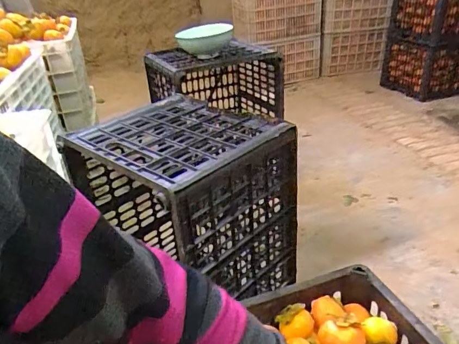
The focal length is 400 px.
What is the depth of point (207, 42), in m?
1.178
